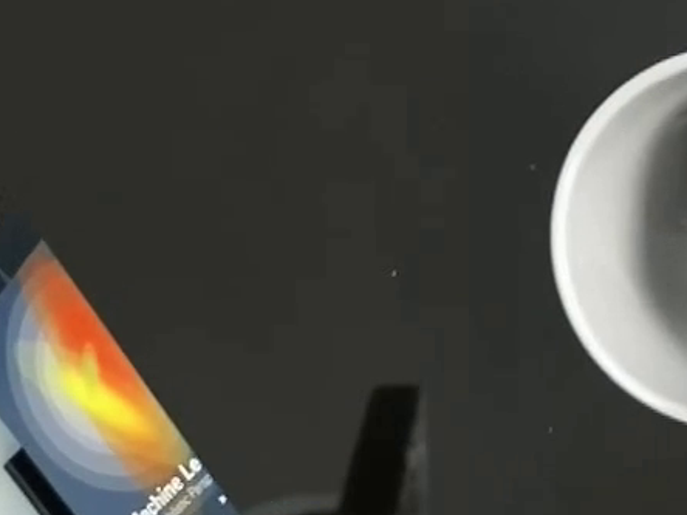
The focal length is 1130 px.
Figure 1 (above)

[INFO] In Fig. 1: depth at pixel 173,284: 494 millimetres
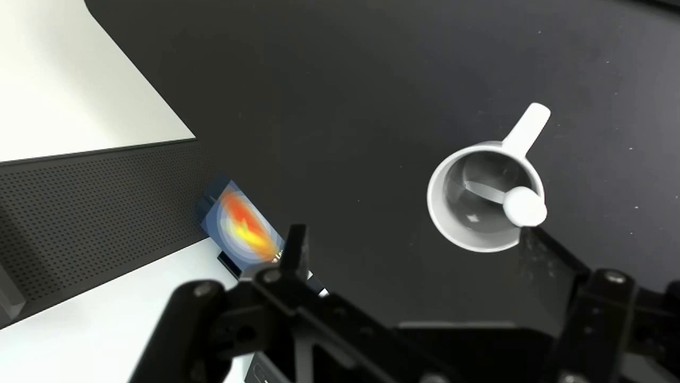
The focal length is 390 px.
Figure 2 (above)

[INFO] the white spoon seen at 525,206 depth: 297 millimetres
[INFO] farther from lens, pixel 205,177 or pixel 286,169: pixel 205,177
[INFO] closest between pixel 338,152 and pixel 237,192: pixel 338,152
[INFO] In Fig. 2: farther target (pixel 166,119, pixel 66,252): pixel 166,119
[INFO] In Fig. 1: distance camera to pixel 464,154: 417 millimetres
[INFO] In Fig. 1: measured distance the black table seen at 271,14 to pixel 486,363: 159 millimetres
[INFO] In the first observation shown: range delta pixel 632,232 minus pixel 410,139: -131 millimetres
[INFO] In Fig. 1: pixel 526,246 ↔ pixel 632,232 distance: 112 millimetres
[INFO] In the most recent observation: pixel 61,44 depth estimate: 1086 millimetres
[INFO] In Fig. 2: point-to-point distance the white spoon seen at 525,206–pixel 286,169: 316 millimetres
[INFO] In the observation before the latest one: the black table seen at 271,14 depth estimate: 453 millimetres
